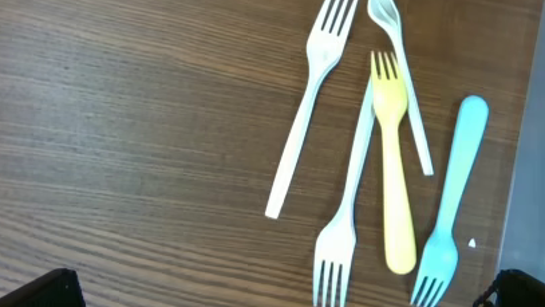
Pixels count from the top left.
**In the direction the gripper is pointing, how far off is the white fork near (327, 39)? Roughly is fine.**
Approx. 0.25 meters.

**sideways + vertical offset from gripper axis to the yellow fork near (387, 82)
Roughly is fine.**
0.07 meters right, then 0.03 meters down.

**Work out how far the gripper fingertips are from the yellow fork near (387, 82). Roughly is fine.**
Approx. 0.24 meters.

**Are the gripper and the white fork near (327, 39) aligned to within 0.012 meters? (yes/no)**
No.

